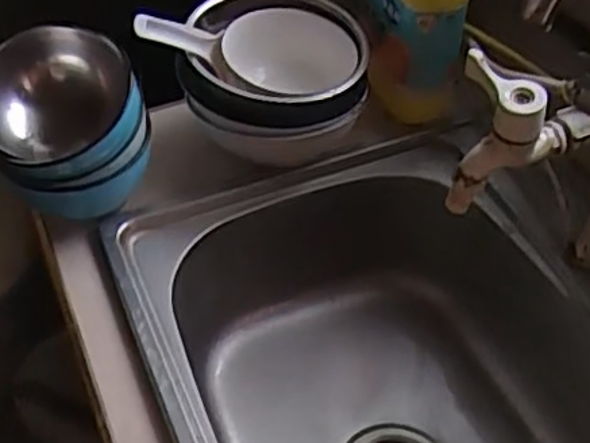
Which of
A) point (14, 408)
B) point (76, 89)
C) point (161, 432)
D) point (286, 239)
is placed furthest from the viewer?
point (14, 408)

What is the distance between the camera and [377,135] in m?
0.852

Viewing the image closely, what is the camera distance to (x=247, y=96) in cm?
72.8

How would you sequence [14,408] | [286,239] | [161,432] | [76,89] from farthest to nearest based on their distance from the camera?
[14,408]
[286,239]
[76,89]
[161,432]

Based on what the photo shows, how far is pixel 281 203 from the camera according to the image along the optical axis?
0.797m

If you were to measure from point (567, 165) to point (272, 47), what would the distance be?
0.309 metres

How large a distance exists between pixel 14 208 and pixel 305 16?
0.901 m

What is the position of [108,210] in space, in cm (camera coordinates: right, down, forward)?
(-16.8, -1.0, 73.2)

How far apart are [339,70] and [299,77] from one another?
0.137 feet

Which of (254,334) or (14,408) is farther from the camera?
(14,408)

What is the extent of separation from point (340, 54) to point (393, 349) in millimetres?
312

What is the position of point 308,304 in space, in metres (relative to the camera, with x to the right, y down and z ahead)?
(0.014, 0.090, 0.887)

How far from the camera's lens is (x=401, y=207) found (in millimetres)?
805

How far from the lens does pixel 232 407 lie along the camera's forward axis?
810 mm

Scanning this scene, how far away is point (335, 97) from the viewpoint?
742 mm

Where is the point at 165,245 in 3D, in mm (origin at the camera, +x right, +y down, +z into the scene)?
(-120, 22, 752)

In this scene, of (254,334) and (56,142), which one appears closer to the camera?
(56,142)

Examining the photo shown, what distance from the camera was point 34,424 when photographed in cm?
140.9

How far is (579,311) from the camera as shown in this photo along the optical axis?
761 millimetres

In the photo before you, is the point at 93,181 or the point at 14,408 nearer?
the point at 93,181

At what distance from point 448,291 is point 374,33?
273 millimetres

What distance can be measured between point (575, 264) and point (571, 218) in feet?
0.197

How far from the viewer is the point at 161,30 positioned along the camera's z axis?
0.701 meters
